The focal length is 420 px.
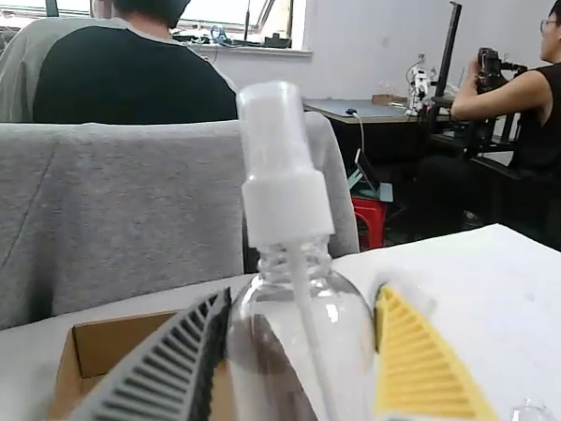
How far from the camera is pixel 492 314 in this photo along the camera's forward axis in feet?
1.591

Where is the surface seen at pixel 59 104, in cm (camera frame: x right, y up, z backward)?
(-34.2, 16.4, -65.7)

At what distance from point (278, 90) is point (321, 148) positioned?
477 mm

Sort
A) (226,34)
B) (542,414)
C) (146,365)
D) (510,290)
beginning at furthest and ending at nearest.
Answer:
(226,34), (510,290), (542,414), (146,365)

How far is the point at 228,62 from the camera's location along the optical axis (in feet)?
8.613

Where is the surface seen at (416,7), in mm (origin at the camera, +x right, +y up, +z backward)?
(923, 1382, -2903)

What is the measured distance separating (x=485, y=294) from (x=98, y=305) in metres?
0.475

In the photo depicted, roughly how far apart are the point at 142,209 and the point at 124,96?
287mm

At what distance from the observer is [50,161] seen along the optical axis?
41.9cm

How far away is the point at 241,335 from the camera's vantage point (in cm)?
11.3

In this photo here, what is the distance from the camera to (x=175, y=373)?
0.090m

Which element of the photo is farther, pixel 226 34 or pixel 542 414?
pixel 226 34

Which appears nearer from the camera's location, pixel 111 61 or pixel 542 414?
pixel 542 414

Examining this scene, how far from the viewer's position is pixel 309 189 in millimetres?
104

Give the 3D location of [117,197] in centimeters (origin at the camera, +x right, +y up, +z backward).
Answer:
(-18.0, 1.4, -46.9)

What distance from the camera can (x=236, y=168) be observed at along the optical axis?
0.516 meters

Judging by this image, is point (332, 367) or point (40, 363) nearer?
point (332, 367)

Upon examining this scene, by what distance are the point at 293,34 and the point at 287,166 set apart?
285.6 cm

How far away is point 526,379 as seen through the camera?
392mm

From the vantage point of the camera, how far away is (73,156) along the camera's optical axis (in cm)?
42.6

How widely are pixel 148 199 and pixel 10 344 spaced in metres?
0.207

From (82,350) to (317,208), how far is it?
374 mm

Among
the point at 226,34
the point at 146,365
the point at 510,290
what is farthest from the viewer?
the point at 226,34
